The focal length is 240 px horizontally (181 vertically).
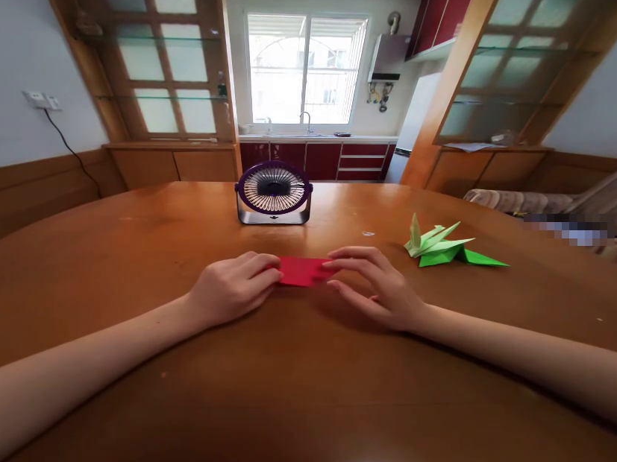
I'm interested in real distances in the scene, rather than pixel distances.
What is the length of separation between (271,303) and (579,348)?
0.294 meters

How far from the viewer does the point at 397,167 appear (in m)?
2.771

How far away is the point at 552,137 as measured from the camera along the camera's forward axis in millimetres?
1967

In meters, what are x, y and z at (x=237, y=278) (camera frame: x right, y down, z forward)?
(-0.071, 0.063, 0.229)

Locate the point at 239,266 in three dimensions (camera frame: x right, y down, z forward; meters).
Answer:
(-0.072, 0.049, 0.238)

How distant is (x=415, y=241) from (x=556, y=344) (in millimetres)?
230

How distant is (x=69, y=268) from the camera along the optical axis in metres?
0.329

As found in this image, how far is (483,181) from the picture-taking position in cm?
203.4

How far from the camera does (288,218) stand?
0.552 metres

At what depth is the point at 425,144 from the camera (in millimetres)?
1933

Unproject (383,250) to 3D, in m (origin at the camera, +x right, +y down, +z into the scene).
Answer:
(0.137, 0.049, 0.460)

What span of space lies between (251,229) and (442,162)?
1.852 metres

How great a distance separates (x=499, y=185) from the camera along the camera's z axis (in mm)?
2132

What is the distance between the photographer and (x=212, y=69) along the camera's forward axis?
147.3cm

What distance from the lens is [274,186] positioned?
50.4cm
